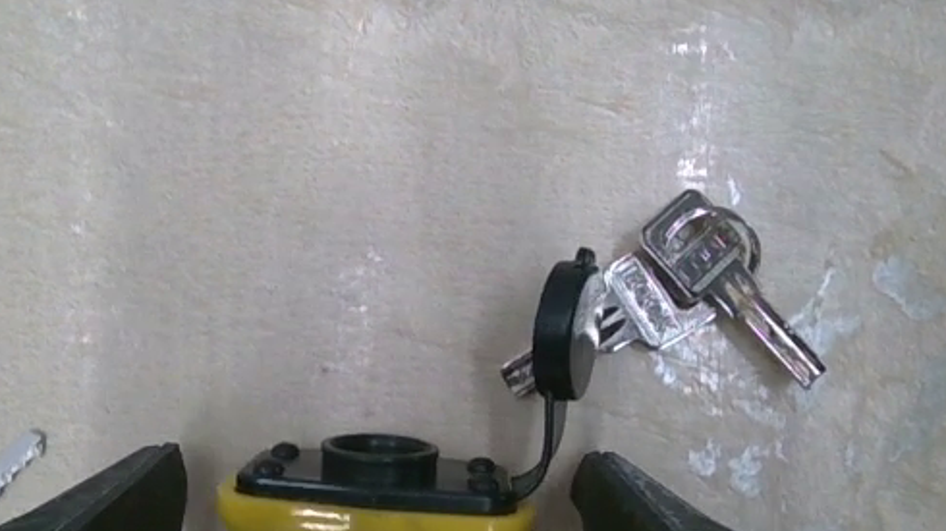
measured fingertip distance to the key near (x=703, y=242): 7.2 cm
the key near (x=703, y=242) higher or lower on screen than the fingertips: higher
